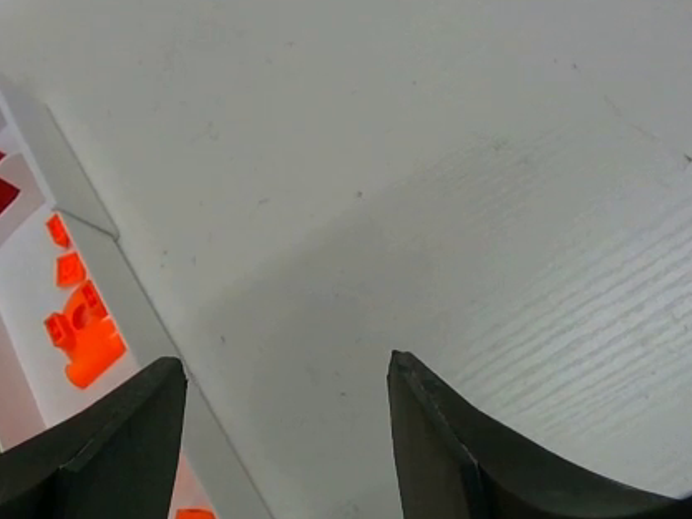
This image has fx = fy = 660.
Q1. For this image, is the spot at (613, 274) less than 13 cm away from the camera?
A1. no

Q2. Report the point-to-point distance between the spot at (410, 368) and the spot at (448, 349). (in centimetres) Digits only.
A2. 11.9

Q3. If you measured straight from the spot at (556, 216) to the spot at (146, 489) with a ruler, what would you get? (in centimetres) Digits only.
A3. 18.8

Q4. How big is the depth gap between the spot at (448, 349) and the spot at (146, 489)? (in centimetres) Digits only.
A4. 13.8

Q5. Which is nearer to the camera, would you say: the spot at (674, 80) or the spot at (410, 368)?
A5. spot at (410, 368)

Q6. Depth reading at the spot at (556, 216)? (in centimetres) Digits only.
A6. 24.9

